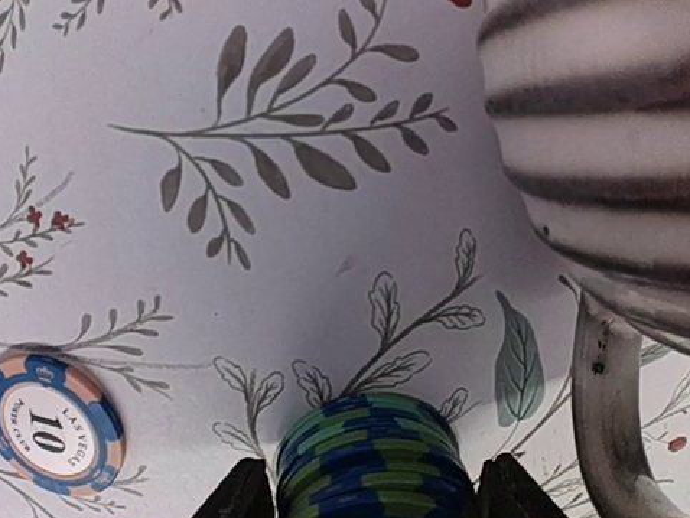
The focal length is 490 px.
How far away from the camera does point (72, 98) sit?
87mm

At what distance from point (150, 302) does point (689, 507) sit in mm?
184

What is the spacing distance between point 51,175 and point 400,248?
0.246ft

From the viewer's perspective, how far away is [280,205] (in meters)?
0.095

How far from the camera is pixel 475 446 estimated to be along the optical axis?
11.2cm

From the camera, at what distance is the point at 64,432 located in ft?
0.329

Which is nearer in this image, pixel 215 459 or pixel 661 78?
pixel 661 78

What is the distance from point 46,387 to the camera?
97 millimetres

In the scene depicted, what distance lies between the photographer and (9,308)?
95 mm

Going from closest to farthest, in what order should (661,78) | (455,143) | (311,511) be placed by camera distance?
(661,78)
(311,511)
(455,143)

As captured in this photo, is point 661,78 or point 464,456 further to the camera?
point 464,456

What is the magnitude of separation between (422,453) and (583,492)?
0.073m

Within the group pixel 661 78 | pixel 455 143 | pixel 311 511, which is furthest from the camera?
pixel 455 143

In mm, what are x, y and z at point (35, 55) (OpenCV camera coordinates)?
(-66, -41, 83)

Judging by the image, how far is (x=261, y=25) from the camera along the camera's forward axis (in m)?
0.087

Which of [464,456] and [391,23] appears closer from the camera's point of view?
[391,23]

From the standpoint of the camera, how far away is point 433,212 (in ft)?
0.322

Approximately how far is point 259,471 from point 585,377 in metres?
0.065

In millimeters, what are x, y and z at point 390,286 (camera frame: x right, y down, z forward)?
(9, 6, 101)

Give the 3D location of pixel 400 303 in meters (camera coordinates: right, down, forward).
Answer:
(0.012, 0.009, 0.102)

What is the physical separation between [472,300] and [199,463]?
0.242ft

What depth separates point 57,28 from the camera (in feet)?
0.271

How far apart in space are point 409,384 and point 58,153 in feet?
0.296
